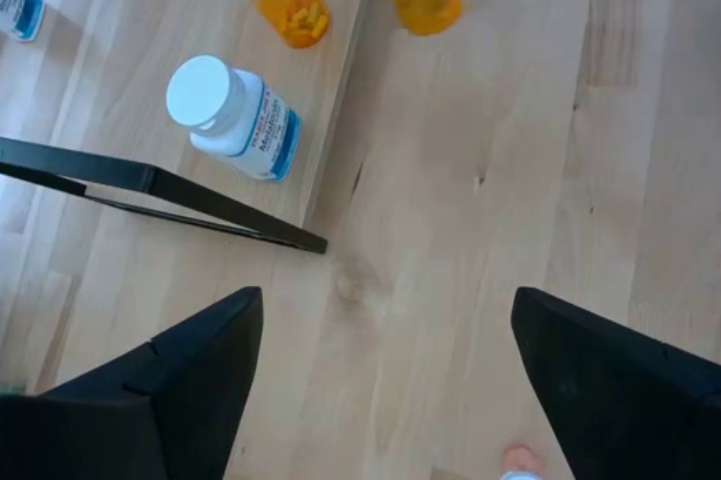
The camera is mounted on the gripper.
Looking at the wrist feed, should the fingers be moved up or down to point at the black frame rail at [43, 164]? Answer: up
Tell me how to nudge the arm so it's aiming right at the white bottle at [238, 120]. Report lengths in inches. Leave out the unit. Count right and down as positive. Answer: (-2.7, -1.3)
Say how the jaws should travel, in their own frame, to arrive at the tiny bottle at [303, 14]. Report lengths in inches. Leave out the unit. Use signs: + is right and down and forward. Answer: (-1.5, -3.7, 8.8)
